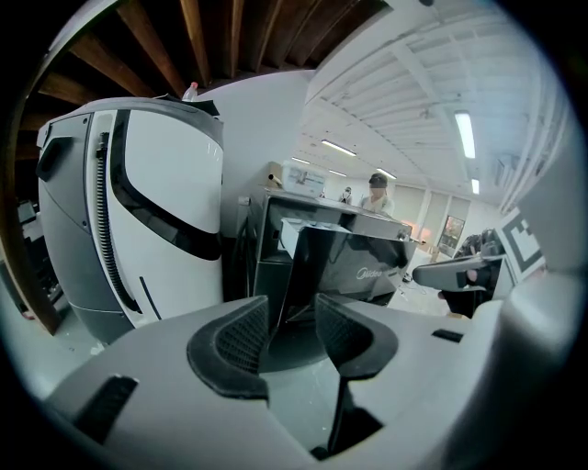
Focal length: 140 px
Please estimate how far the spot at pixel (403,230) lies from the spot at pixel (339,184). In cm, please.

Approximately 607.4 cm.

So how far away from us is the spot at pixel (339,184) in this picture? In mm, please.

5848 mm.

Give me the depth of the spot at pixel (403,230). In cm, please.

It's roughly 41.5 cm from the lens.

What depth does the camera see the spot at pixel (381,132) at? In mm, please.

Depth: 2293 mm.

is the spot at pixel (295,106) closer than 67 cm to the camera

no

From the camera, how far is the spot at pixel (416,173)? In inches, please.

Looks like 138.1 in.

